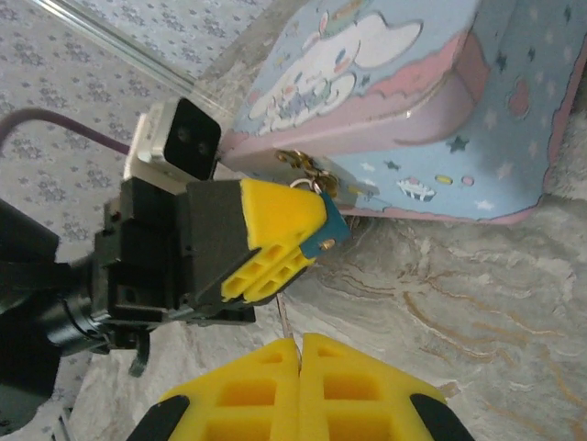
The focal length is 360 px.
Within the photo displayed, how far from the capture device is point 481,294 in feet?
0.53

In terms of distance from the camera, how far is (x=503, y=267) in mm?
157

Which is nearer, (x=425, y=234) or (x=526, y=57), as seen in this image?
(x=526, y=57)

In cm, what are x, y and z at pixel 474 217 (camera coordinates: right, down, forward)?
(7.5, -0.2, 14.9)

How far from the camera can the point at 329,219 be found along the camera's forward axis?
0.17 m

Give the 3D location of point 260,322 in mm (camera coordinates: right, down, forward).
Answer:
(-27, 79, 281)

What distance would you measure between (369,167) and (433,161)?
0.098 feet

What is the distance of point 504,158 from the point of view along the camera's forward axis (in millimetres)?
120

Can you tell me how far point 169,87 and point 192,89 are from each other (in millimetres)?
89

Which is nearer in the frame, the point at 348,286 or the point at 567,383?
the point at 567,383

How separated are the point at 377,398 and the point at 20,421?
0.26 meters

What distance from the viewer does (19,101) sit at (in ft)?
2.19

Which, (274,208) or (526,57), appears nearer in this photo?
(526,57)

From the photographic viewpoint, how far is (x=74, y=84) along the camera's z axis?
2.389 feet

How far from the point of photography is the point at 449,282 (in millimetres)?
174

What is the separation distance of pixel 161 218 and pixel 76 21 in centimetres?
78.2

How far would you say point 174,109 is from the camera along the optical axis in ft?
0.66
